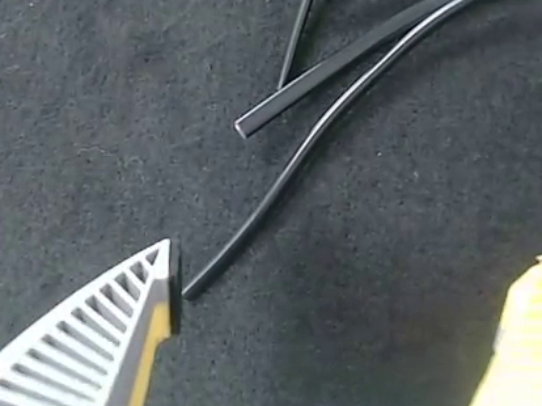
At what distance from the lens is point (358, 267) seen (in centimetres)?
15.2

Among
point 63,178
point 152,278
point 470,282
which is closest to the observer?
point 152,278

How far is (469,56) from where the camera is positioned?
157mm

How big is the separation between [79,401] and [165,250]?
0.040 metres

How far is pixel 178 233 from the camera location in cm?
16.3

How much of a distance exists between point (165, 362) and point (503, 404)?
9.0 centimetres

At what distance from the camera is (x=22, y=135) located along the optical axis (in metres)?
0.178

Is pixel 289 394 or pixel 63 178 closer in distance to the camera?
pixel 289 394

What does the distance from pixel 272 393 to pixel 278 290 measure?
0.081 feet

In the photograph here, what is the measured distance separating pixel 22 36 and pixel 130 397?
0.446 ft

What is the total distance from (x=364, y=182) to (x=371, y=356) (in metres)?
0.042

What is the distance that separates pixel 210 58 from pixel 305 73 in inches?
1.16

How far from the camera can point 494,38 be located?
15.7 cm

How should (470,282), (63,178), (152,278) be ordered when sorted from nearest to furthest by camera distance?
(152,278) < (470,282) < (63,178)

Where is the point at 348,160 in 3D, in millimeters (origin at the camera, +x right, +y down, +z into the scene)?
(20, -11, 158)

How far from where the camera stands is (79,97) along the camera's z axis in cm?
17.7

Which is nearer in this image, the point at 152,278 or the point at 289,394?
the point at 152,278

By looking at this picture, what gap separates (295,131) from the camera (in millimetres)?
162

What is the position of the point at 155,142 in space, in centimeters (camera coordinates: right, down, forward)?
(-3.3, -1.8, 16.9)

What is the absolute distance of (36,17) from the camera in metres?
0.185

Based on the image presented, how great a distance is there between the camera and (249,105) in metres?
0.167

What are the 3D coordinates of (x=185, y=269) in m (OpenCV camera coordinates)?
(-0.023, 0.018, 0.160)
